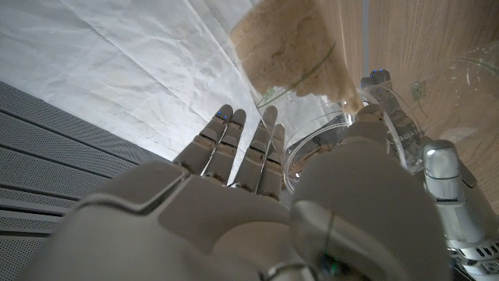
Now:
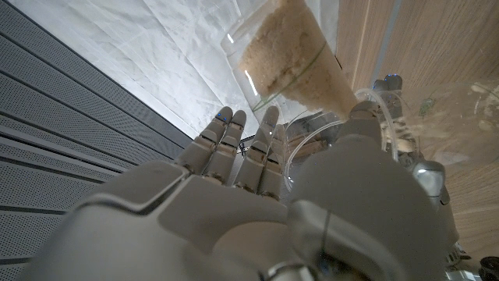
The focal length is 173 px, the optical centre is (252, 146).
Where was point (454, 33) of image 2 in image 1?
[424, 31]
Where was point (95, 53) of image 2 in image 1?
[113, 123]
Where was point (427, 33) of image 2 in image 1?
[400, 36]
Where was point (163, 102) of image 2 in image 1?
[175, 151]
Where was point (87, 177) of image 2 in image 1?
hidden
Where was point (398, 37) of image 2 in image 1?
[376, 44]
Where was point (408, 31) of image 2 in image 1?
[382, 38]
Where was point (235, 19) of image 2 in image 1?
[226, 65]
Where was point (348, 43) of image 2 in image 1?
hidden
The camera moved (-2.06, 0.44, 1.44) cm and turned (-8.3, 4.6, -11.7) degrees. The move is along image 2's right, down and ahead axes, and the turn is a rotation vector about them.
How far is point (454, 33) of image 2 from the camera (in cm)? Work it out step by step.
Match in image 1: (424, 31)
Lens distortion: small, but non-square pixels can throw off triangulation
Estimated depth: about 26.1 cm
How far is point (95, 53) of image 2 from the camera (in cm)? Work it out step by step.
Match in image 1: (113, 123)
Lens distortion: small, but non-square pixels can throw off triangulation
Estimated depth: about 57.4 cm
